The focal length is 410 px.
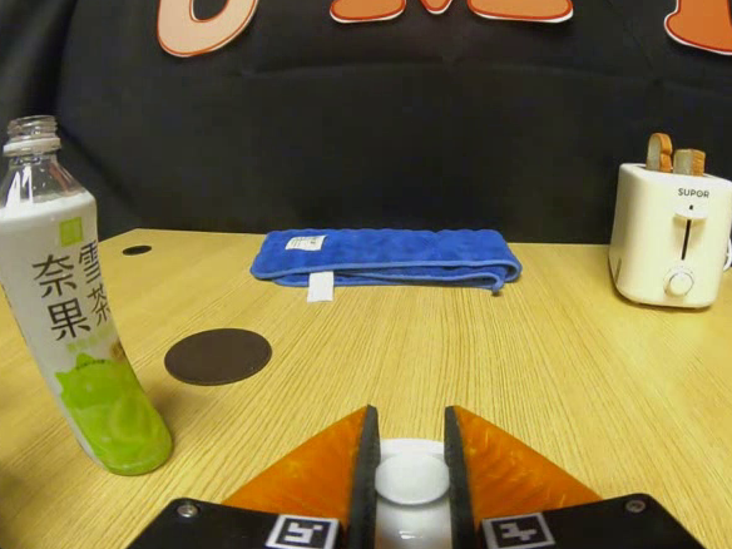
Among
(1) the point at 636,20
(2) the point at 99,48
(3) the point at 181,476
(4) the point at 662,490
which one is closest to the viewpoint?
(4) the point at 662,490

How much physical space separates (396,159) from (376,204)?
0.101m

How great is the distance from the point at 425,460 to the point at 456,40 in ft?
2.168

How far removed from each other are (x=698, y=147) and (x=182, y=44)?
40.79 inches

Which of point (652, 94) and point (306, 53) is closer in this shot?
point (652, 94)

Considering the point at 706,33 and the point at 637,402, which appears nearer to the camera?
the point at 637,402

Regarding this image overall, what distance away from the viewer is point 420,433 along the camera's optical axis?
0.813 ft

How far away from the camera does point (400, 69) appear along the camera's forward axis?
1.922 ft

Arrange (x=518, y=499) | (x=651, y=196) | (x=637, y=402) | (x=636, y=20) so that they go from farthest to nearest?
(x=636, y=20) > (x=651, y=196) > (x=637, y=402) > (x=518, y=499)

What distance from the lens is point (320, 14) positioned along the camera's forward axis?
1.856ft

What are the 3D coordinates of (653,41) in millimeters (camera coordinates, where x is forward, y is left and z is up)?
(432, -475, 432)

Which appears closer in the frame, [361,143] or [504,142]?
[504,142]

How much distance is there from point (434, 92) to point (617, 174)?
35.5 cm

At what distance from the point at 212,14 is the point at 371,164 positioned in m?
0.495

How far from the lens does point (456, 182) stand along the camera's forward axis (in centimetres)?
65.6

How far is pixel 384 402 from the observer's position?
28.6 cm

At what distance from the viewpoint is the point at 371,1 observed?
536 mm

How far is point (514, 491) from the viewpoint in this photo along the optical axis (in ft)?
0.296

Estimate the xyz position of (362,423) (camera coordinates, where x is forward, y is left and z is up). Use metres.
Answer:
(0.146, 0.002, -0.065)

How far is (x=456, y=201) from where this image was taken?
26.48 inches

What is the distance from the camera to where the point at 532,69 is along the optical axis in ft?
1.735

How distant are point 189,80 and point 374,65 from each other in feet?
1.287

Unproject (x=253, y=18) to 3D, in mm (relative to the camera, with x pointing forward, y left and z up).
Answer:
(593, 228, 536)
